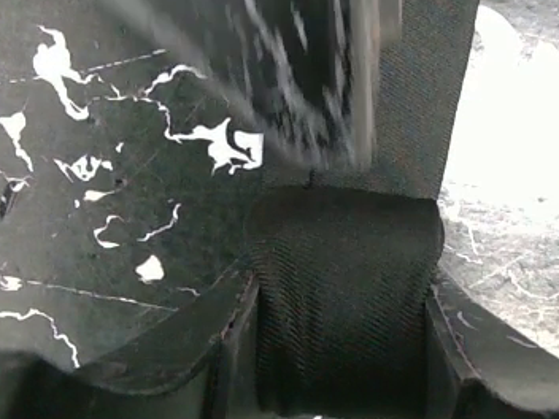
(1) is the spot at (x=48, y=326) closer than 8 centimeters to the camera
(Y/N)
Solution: N
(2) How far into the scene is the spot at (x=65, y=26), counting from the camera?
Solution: Around 15.6 centimeters.
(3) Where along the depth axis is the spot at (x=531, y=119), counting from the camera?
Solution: I'd say 14.4 centimeters.
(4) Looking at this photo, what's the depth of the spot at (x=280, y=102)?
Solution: I'd estimate 9.1 centimeters.
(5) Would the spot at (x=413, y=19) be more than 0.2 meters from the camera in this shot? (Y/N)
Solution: N
